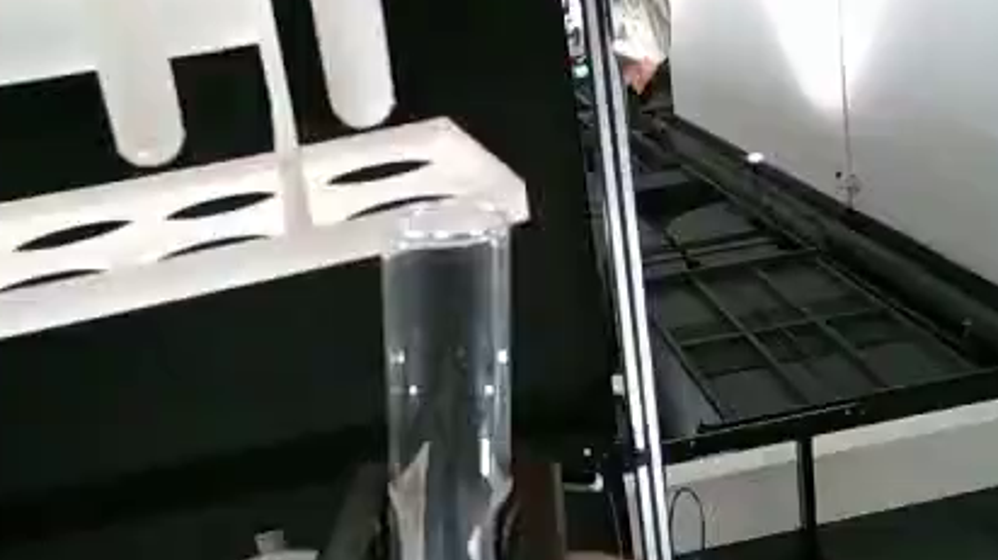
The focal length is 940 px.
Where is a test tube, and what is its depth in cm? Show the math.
Pixel: (449, 253)
Opposite edges: (391, 487), (507, 487)
Apparent size = 507 - 391 = 116 px
True size ≈ 1.7 cm
Depth = focal length × true size / apparent size = 940 × 1.7 / 116 = 13.8 cm
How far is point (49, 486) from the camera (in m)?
1.370
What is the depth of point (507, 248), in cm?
13.9
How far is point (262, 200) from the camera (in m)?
0.185
